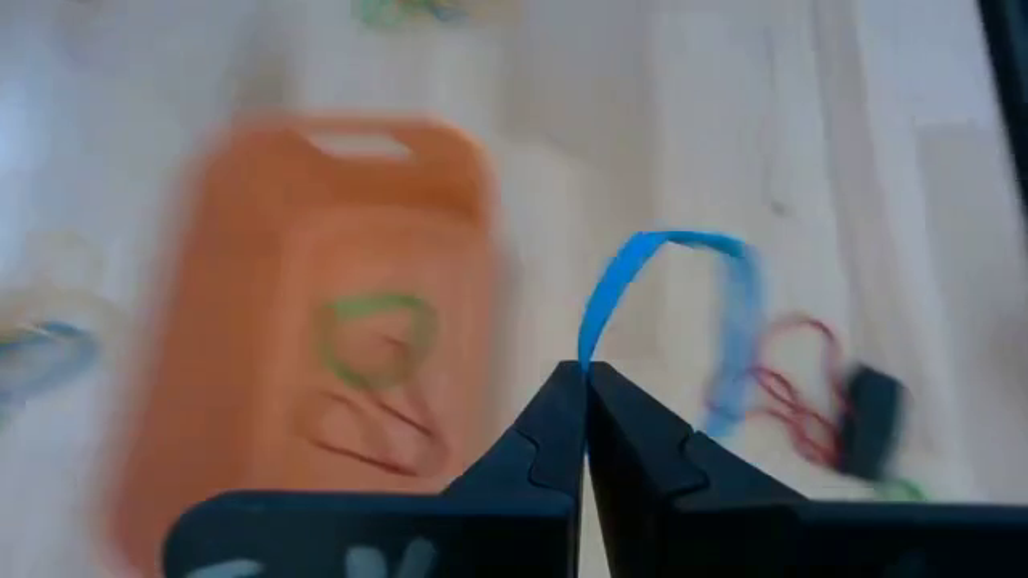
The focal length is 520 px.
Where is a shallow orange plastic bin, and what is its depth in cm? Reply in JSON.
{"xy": [307, 289], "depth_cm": 29.9}
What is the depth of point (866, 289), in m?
0.27
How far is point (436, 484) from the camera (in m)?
0.26
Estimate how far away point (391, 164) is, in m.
0.27
